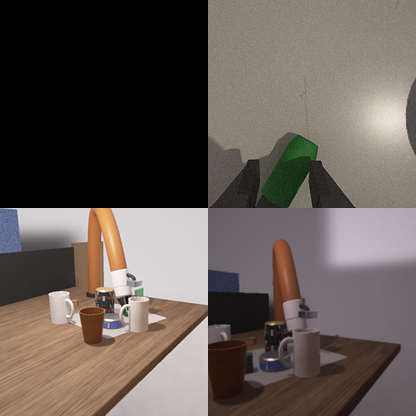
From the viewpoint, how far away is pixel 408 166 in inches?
5.17

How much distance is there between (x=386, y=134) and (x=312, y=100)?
0.046 meters

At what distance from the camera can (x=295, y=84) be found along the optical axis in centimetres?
12.2

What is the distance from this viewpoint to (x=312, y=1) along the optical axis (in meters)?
0.123

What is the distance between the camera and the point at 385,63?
129 mm

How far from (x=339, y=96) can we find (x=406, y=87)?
3.8cm

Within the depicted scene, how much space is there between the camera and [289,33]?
0.400 ft

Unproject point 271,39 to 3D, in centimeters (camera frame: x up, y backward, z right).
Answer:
(3.6, -12.0, -2.3)

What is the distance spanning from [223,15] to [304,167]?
0.302 ft

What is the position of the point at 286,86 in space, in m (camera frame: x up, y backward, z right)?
(0.010, -0.122, -0.014)

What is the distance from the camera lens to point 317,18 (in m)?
0.124

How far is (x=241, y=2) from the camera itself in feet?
0.388

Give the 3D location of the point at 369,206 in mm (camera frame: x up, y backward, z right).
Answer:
(-57, -128, 32)

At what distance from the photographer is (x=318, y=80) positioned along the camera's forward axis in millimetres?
124

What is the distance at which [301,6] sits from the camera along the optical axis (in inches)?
4.83
